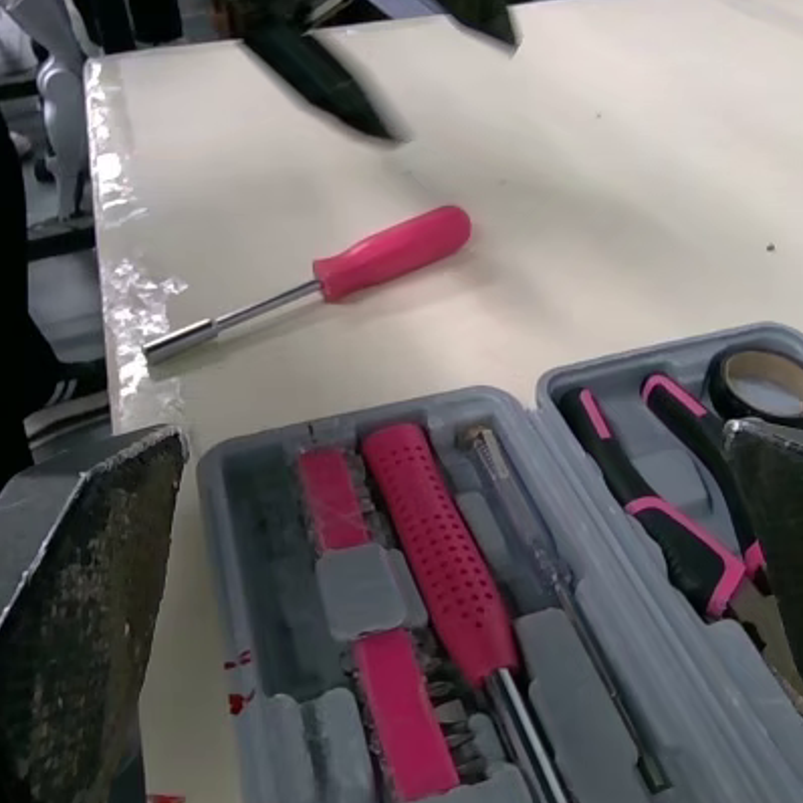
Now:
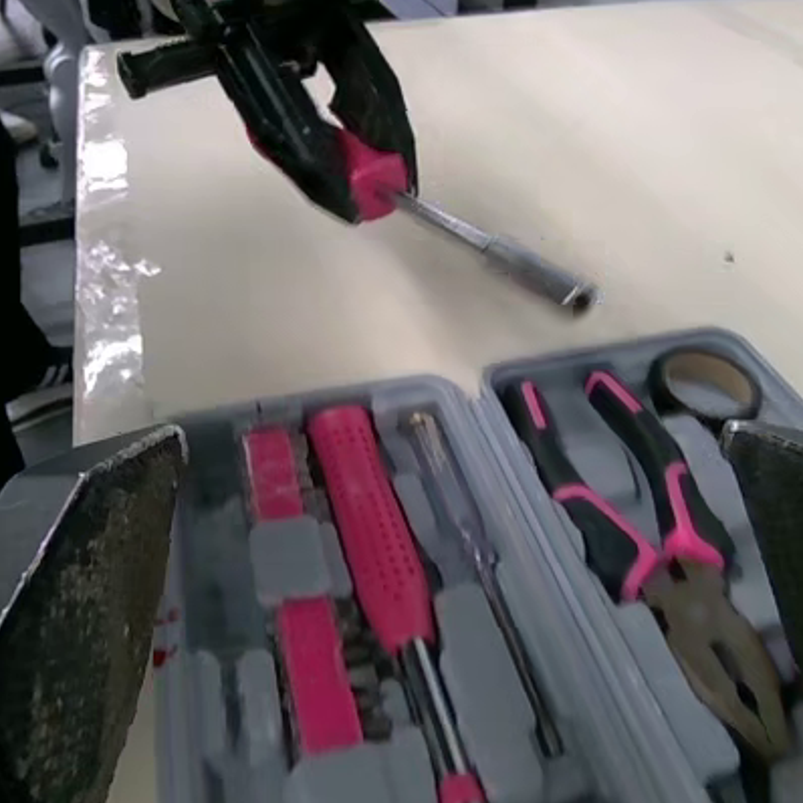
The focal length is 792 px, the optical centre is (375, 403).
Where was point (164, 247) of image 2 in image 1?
[188, 263]
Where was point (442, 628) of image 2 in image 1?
[527, 656]
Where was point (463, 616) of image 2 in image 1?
[547, 642]
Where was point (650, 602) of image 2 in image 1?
[740, 618]
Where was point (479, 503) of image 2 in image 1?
[549, 520]
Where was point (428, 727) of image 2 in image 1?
[525, 764]
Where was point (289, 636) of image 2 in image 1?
[368, 673]
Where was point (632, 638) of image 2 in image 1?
[728, 658]
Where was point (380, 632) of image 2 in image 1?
[460, 662]
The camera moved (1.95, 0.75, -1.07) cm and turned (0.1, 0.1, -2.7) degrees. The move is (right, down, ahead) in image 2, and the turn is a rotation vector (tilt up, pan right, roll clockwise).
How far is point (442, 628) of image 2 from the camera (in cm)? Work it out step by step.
In image 1: (527, 656)
Lens distortion: small
With the camera's turn undone = (527, 656) rotated by (-0.1, -0.1, 2.7) degrees = (514, 664)
Shift in x = 514 - 442 = 72 px
Pixels from centre = 514 - 375 = 139 px
Depth = (focal length * move right - pixels from centre * move ahead) / shift = (792 * 1.95 - 139 * (-1.07)) / 72 = (1544.4 - (-148.73)) / 72 = 1693.13 / 72 = 23.5 cm
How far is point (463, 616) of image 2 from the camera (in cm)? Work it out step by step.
In image 1: (547, 642)
Lens distortion: small
With the camera's turn undone = (547, 642) rotated by (-0.1, -0.1, 2.7) degrees = (534, 651)
Shift in x = 534 - 463 = 71 px
Pixels from centre = 534 - 375 = 159 px
Depth = (focal length * move right - pixels from centre * move ahead) / shift = (792 * 1.95 - 159 * (-1.07)) / 71 = (1544.4 - (-170.13)) / 71 = 1714.53 / 71 = 24.1 cm
